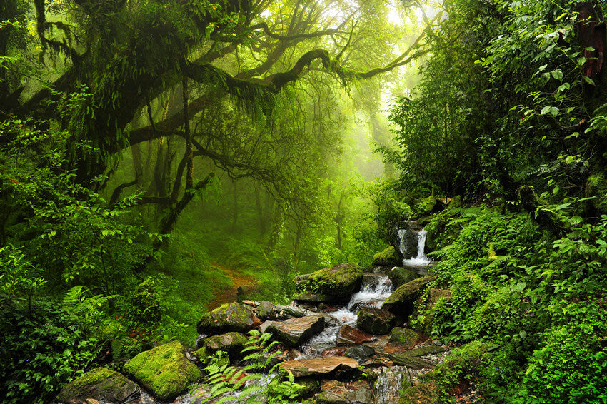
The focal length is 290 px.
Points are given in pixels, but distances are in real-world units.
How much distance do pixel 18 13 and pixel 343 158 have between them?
816 inches

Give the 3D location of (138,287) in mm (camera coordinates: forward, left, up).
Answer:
(6258, 3615, -1866)

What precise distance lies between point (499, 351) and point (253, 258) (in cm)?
1347

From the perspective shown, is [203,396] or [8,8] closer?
[203,396]

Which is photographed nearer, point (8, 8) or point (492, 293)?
point (492, 293)

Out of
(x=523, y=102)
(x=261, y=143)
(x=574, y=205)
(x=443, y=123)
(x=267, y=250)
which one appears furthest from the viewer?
(x=267, y=250)

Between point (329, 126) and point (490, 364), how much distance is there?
13690mm

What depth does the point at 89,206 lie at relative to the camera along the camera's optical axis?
5.75 metres

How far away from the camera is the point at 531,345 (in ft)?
10.9

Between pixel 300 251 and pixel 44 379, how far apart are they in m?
14.3

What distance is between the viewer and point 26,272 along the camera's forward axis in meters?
5.08

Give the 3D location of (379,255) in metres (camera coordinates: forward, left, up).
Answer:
(9.95, -2.65, -1.85)

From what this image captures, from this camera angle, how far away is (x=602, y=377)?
8.11ft

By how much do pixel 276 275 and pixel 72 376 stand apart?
9.99 m

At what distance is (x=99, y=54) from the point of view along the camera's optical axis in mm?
7312

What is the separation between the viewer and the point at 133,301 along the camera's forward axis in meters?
6.07

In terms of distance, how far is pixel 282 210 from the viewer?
35.7ft

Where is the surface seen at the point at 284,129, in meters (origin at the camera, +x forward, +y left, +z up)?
(12.54, 0.83, 3.18)

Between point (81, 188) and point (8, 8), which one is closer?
point (81, 188)

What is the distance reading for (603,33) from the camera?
12.1ft

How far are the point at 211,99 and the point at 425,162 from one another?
316 inches

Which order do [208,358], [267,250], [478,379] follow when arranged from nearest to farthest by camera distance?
[478,379] → [208,358] → [267,250]

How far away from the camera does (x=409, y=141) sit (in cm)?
1022
